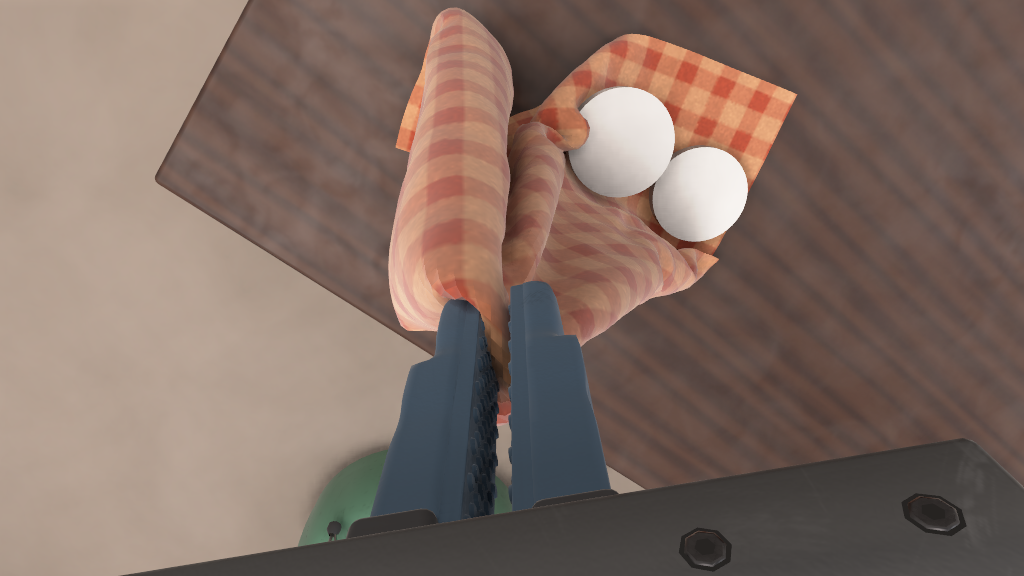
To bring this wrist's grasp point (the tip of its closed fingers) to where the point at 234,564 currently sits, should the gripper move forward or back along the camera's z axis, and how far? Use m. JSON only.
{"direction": "back", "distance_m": 0.086}

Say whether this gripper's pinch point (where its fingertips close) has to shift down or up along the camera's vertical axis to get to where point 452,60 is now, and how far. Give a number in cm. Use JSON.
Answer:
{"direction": "up", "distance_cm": 11.5}

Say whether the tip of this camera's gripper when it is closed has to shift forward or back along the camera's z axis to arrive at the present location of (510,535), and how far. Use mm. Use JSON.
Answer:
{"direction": "back", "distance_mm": 91}

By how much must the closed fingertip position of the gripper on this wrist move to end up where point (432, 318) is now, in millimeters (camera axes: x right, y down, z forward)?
(-22, 0, 21)

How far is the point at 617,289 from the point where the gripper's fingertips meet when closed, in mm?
88

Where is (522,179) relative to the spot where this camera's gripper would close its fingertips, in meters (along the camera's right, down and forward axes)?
(0.006, -0.055, 0.096)

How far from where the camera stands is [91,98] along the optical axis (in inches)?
42.92

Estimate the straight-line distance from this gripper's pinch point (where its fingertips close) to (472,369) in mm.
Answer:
37

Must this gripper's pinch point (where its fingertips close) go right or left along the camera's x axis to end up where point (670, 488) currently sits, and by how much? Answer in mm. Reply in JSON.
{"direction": "right", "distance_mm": 19}

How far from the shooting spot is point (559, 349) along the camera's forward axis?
11.5 cm

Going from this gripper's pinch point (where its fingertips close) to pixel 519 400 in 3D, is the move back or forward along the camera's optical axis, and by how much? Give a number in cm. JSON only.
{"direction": "back", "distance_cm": 4.8}

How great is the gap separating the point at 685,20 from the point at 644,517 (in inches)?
15.63

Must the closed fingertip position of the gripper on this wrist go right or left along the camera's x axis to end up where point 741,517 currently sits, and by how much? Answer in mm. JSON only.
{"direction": "right", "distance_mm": 25}

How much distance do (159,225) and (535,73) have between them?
1.07m

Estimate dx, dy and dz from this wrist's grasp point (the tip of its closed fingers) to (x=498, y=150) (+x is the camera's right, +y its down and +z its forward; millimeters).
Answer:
(-3, -59, 61)

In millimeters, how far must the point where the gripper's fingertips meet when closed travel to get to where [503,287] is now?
9

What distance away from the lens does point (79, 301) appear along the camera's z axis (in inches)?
48.66

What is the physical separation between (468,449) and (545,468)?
0.02 meters

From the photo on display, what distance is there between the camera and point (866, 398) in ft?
1.63

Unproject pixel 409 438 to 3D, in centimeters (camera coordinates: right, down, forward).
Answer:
(-1.8, 2.6, 10.0)
